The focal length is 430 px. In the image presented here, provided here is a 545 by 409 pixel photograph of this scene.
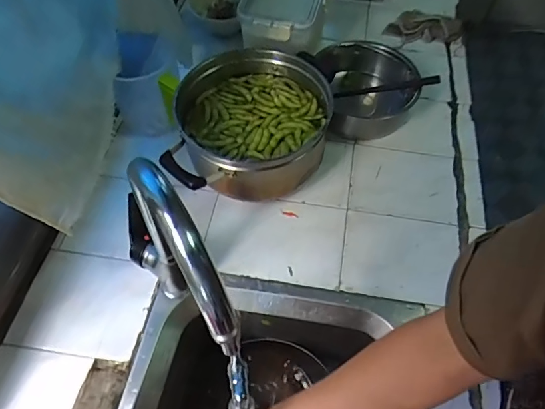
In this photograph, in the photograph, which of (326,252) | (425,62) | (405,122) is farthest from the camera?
(425,62)

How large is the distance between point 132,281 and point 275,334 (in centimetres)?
24.3

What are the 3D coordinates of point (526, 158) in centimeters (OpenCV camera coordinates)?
(105.3, -19.2, 172.6)

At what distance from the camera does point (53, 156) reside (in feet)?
1.92

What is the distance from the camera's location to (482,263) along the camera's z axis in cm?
38.1

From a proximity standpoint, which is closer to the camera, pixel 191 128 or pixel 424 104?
pixel 191 128

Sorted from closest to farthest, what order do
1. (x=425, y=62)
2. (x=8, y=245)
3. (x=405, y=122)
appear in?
(x=8, y=245), (x=405, y=122), (x=425, y=62)

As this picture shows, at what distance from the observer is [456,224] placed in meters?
0.72

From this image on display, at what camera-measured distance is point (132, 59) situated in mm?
813

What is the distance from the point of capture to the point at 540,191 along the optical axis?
1.62 m

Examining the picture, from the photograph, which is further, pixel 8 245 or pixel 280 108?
pixel 280 108

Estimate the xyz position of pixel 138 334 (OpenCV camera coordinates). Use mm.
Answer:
(-190, 185, 630)

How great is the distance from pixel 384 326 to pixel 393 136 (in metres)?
0.37

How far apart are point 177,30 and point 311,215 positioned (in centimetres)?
37.8

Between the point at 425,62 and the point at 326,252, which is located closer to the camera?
the point at 326,252

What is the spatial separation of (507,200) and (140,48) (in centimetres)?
143.2

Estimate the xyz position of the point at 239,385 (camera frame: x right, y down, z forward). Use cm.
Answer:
(-3.0, 16.8, 40.6)

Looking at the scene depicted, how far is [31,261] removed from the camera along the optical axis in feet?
2.10

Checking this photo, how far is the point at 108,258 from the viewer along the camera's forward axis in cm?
69.0

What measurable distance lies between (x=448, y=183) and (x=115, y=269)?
22.92 inches

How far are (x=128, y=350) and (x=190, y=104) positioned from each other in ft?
1.25

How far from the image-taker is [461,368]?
1.245ft

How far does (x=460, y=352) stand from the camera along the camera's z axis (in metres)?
0.38
